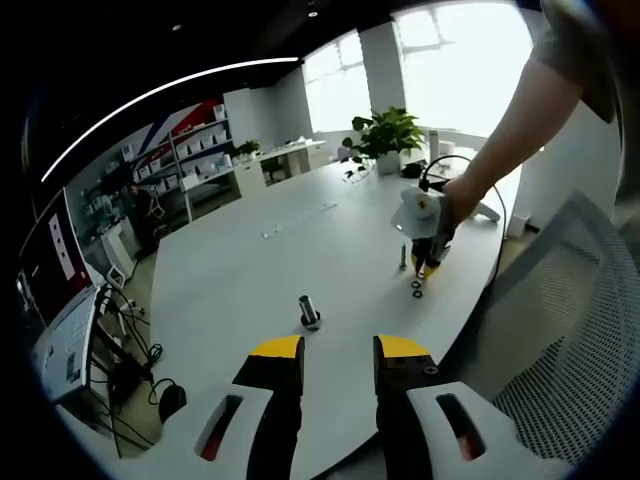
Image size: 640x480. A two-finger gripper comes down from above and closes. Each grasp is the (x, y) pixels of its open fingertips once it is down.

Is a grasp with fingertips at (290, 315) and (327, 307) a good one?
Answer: Yes

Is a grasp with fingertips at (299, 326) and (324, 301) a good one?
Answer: Yes

